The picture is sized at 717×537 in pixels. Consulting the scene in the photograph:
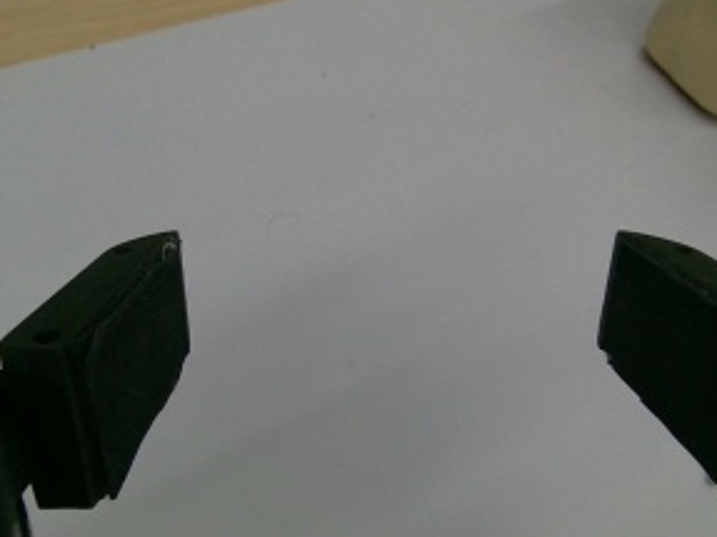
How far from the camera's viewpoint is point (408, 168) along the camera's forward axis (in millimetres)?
276

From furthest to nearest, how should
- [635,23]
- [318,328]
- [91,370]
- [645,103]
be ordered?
[635,23] → [645,103] → [318,328] → [91,370]

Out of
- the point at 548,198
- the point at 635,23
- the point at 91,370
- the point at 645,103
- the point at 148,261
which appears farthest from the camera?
the point at 635,23

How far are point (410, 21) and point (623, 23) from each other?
14.2 cm

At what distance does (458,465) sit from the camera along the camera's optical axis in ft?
0.67

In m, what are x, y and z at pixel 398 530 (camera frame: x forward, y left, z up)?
(0.192, -0.014, -0.093)

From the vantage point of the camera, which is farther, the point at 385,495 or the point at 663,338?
the point at 385,495

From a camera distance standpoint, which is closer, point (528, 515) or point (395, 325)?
point (528, 515)

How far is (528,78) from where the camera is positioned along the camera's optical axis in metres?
0.32

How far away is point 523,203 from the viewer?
270 mm

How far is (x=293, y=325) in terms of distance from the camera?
0.23 m

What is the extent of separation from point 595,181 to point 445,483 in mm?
174

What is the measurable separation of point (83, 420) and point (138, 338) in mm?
15

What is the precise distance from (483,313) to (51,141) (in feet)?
0.74

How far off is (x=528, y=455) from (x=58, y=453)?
0.18 meters

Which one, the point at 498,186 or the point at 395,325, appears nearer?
the point at 395,325

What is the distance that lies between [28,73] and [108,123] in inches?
2.39

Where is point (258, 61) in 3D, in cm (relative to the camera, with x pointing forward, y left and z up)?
(30.9, 5.7, 11.9)

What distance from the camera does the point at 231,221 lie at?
25.4cm

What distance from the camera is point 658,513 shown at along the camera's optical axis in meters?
0.20

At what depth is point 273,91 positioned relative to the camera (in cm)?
29.8

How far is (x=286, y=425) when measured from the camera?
20.8 centimetres

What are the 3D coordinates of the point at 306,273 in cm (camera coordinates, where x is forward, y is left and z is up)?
(24.2, 2.3, -0.2)
